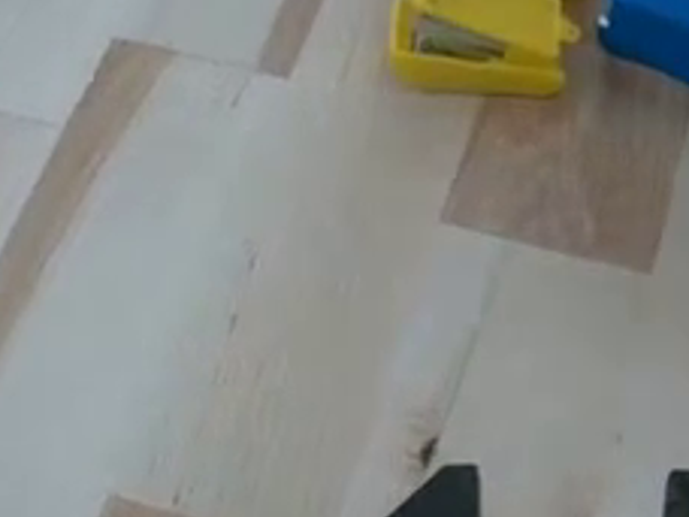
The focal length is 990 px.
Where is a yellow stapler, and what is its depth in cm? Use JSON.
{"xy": [475, 34], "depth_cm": 20.7}
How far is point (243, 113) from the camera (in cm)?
22.1
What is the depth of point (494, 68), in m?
0.213
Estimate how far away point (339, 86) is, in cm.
22.4
